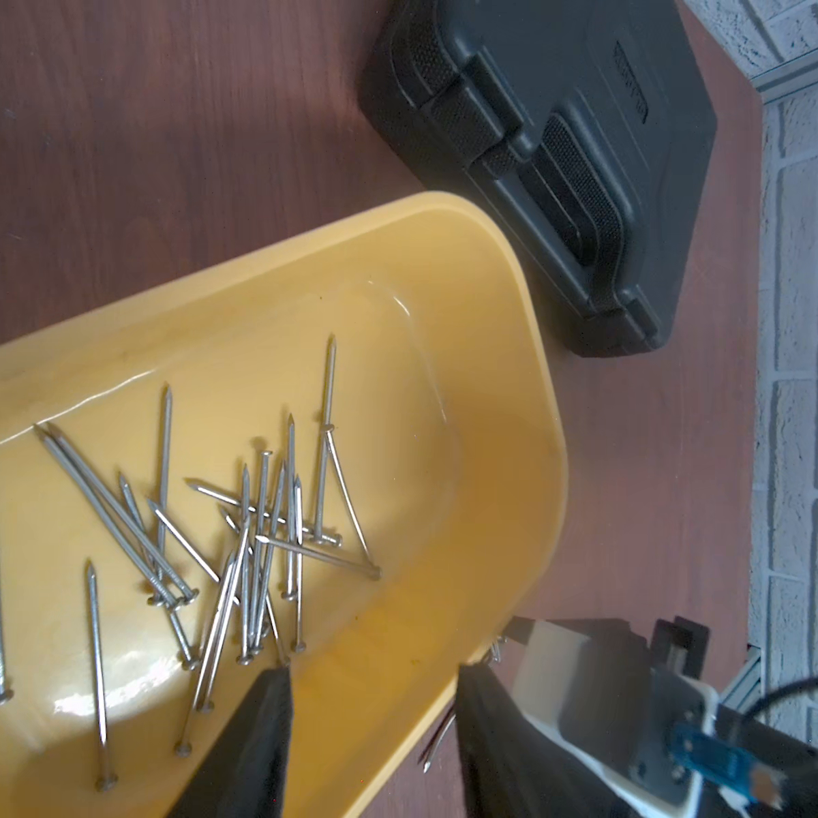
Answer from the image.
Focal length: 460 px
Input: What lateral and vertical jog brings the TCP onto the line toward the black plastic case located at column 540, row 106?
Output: 7.1 cm to the right and 11.3 cm up, roughly.
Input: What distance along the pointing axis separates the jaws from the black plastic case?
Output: Estimated 17.4 cm.
